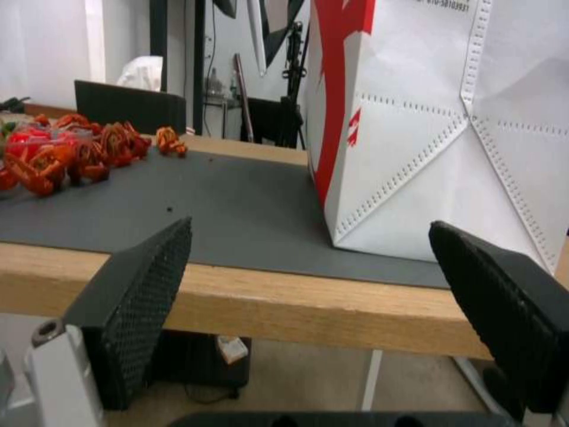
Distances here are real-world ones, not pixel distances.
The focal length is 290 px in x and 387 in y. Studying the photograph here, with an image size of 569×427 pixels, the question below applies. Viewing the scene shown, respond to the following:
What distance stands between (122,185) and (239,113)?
7.942 ft

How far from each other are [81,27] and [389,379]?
1.437 meters

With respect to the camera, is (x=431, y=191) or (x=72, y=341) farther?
(x=431, y=191)

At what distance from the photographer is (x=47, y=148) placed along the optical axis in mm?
276

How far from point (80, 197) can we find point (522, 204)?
41.4cm

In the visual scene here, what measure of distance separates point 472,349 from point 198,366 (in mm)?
1156

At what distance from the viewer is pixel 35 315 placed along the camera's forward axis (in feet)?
0.590

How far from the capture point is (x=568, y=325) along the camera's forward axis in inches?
2.65

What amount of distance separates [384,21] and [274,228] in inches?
6.33

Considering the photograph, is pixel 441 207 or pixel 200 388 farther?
pixel 200 388

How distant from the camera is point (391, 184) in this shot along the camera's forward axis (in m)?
0.239

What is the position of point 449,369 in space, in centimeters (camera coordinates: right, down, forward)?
(79.6, 56.6, 137.0)

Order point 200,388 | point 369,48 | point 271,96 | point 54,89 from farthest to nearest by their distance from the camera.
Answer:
1. point 271,96
2. point 200,388
3. point 54,89
4. point 369,48

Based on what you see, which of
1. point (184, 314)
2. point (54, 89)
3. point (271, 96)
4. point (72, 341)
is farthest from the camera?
point (271, 96)

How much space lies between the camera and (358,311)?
183 mm

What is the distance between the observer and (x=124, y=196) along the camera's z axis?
1.025 ft

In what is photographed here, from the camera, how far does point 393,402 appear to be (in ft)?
3.803

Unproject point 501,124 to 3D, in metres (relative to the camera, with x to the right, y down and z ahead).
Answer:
(0.175, -0.053, 0.229)

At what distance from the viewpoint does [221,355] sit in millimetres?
1216

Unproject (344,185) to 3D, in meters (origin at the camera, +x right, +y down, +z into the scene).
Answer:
(0.050, -0.017, 0.239)

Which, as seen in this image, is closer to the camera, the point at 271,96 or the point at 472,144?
the point at 472,144

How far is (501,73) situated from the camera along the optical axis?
222 mm

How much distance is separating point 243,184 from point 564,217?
0.339 m
